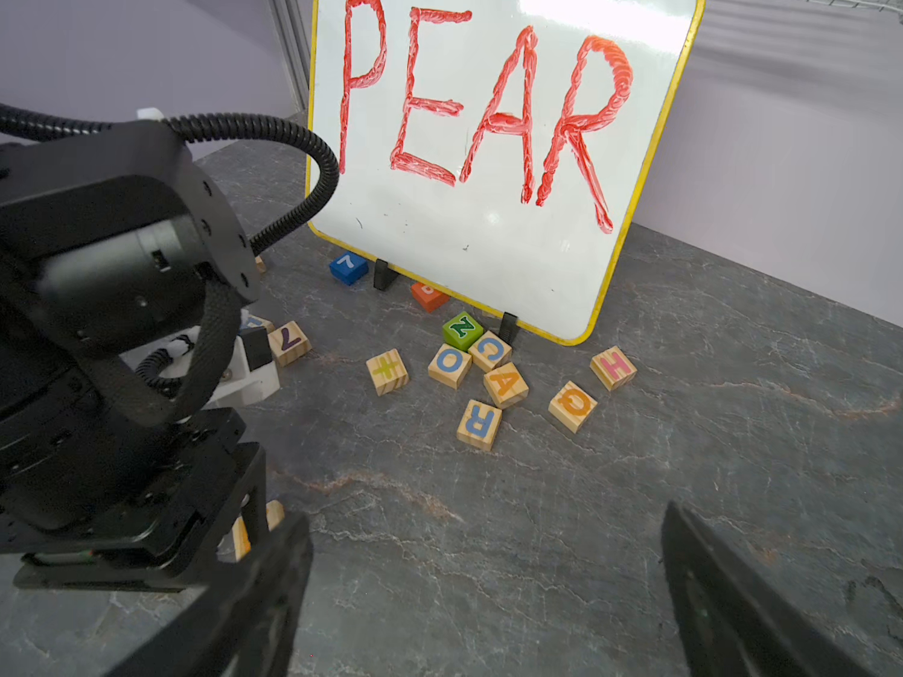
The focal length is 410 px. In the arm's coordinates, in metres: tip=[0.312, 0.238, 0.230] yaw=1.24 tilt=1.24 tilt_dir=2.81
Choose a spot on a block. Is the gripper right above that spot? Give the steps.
Block: at (505, 384)
Where the gripper would land: (478, 661)
Error right in the picture ≈ 0.020 m
Error up in the picture ≈ 0.179 m
Picture right, in the arm's axes = (cos(yaw), sin(yaw)) = (cos(1.24), sin(1.24)) = (0.325, 0.946)
Picture up, in the arm's axes = (-sin(yaw), cos(yaw)) = (-0.946, 0.325)
Move = error right × picture right + error up × picture up = 0.020 × (0.325, 0.946) + 0.179 × (-0.946, 0.325) = (-0.163, 0.077) m
Target = tip + move = (0.312, 0.238) + (-0.163, 0.077) = (0.149, 0.315) m
Distance to move = √((-0.163)² + 0.077²) = 0.180 m
Lined up (within 0.02 m)? 0.180 ≥ 0.02, so no
